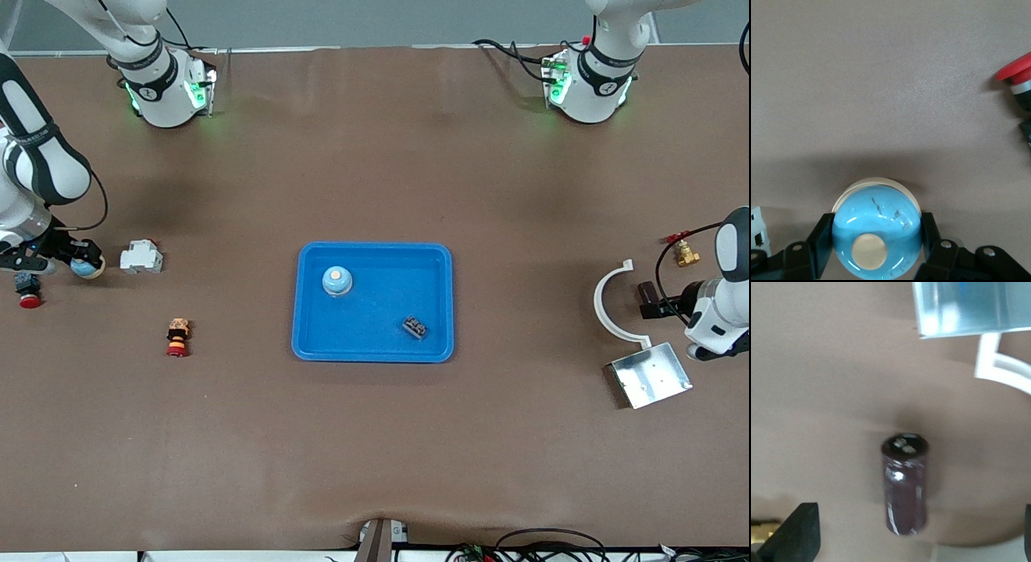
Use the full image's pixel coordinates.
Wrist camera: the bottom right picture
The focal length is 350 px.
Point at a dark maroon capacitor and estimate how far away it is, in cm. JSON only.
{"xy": [905, 481], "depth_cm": 21.5}
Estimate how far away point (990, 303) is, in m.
0.156
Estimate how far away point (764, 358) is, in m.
0.216
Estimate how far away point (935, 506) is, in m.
0.252
